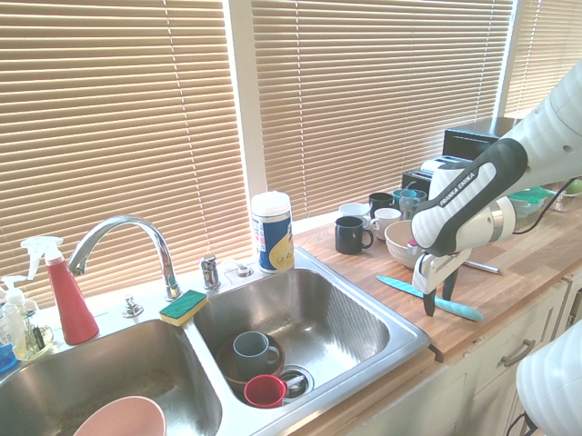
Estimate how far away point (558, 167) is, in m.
0.448
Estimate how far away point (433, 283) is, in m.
0.749
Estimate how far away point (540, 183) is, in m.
0.475
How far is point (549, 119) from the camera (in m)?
0.438
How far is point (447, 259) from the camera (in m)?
0.773
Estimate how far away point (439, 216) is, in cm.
58.8
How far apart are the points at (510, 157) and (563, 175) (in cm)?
6.8
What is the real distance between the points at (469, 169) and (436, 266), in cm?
28.0
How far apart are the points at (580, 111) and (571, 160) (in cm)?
6.2
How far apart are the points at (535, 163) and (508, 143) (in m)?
0.041
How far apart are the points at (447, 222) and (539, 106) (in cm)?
20.0
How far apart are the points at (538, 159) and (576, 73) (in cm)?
10.1
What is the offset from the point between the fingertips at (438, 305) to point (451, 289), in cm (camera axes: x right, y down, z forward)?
3.2, -3.8, 0.4
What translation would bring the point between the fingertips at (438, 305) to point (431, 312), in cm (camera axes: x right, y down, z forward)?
-3.4, 0.4, -4.2
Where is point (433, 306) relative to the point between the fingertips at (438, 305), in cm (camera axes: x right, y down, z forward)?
-3.2, -1.0, -4.9
